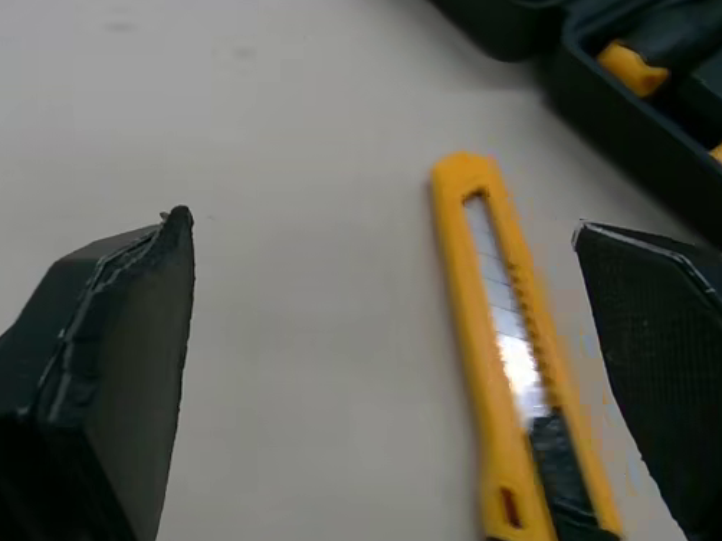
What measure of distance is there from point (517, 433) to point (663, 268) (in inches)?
3.85

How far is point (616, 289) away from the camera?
88 millimetres

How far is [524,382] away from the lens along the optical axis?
0.170 m

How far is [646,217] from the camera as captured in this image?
0.208m

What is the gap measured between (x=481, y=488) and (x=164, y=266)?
11.7 centimetres

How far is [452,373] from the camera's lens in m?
0.176

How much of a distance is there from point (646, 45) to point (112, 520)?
24.2 cm

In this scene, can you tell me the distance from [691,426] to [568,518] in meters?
0.093

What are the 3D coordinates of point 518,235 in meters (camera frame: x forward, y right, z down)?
(0.198, 0.054, -0.012)

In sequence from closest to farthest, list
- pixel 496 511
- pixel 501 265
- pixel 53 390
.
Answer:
pixel 53 390 < pixel 496 511 < pixel 501 265

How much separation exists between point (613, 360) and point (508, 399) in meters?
0.082

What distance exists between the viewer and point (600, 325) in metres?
0.093

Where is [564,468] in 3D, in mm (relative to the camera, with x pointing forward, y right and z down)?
(154, 56, 54)

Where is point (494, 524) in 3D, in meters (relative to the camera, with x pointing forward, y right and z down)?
(0.149, 0.035, 0.068)

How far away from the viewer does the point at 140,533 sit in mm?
65

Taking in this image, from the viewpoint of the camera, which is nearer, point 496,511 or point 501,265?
point 496,511

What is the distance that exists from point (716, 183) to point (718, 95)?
44mm

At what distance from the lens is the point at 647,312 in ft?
0.256

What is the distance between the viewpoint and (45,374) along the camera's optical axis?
0.181 ft

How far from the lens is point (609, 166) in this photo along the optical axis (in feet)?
0.722

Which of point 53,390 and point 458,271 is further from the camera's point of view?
point 458,271

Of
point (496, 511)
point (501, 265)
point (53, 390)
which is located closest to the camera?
point (53, 390)

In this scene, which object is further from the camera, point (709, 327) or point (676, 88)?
point (676, 88)
